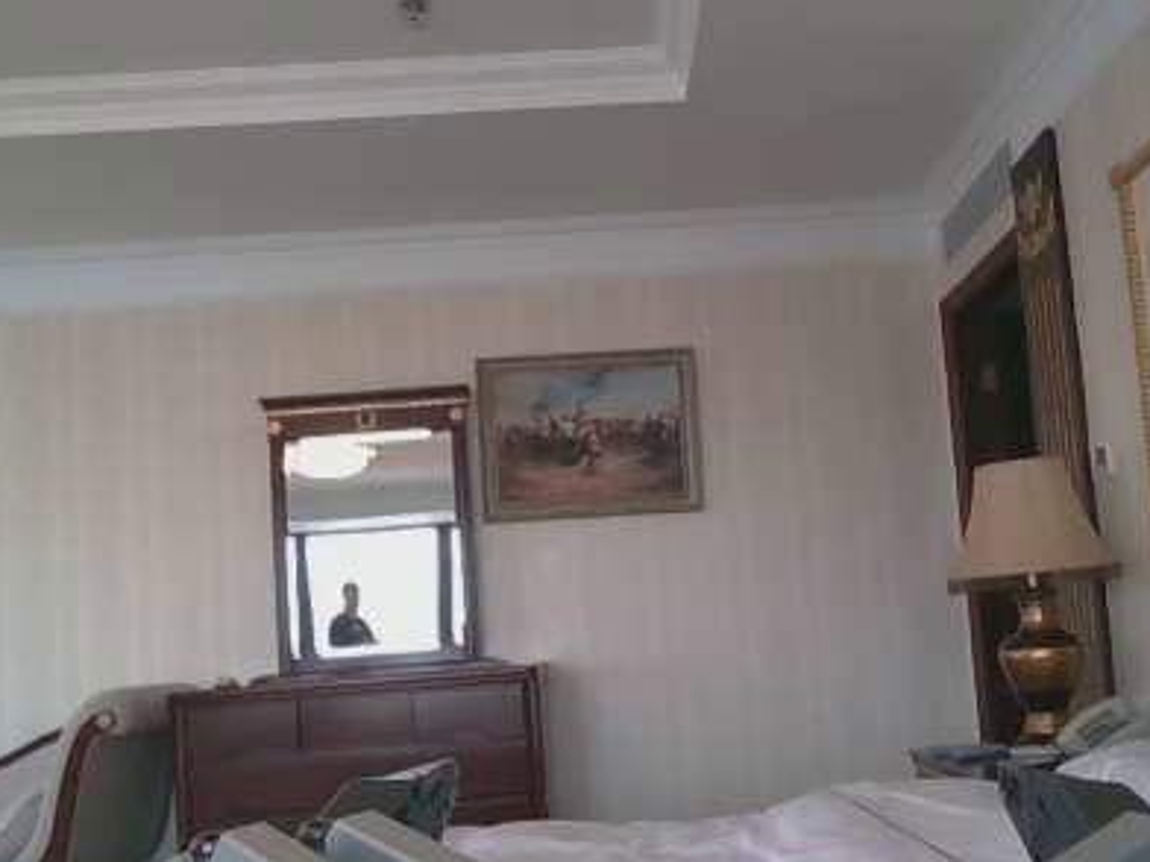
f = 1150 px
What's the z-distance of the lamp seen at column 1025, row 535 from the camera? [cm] The camera is 284.7 cm from the lamp seen at column 1025, row 535.
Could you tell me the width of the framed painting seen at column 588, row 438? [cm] It's about 78.8 cm across.
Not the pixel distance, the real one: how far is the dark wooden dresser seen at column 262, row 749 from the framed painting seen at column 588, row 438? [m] Roughly 1.554 m in a straight line.
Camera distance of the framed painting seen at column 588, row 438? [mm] About 4248 mm from the camera.
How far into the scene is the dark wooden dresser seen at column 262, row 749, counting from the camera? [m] Close to 3.612 m.
